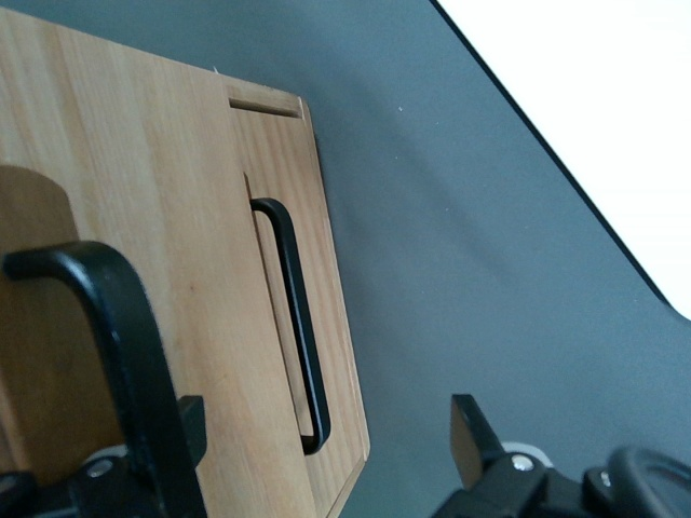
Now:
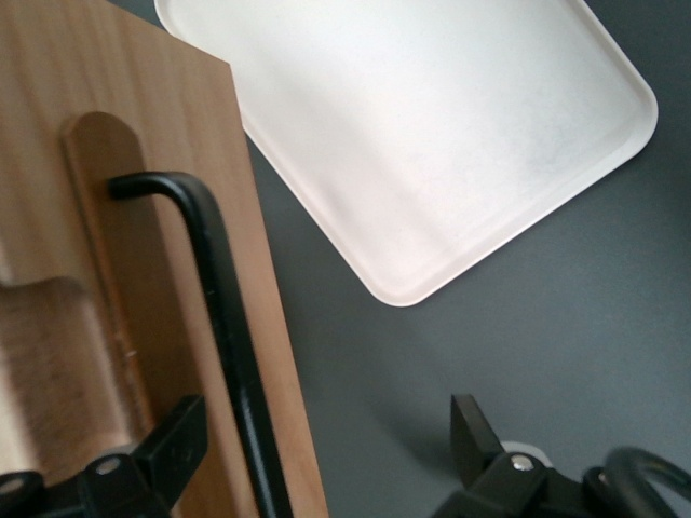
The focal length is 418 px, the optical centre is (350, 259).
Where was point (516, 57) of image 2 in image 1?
out of view
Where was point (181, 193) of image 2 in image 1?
moved
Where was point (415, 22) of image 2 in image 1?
out of view
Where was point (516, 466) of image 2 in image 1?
on the gripper
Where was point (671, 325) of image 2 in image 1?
out of view
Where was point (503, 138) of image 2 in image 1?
out of view
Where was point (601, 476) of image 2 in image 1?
on the gripper
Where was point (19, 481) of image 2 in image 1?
on the gripper
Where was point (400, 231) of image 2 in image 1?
out of view
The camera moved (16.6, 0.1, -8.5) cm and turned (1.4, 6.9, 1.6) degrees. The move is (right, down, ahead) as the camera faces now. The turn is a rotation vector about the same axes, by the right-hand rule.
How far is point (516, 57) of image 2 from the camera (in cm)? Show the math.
In image 1: out of view, so can't triangulate
Depth ≈ 32.8 cm
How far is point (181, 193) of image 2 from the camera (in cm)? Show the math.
In image 1: it moved, so can't triangulate
Depth ≈ 13.4 cm
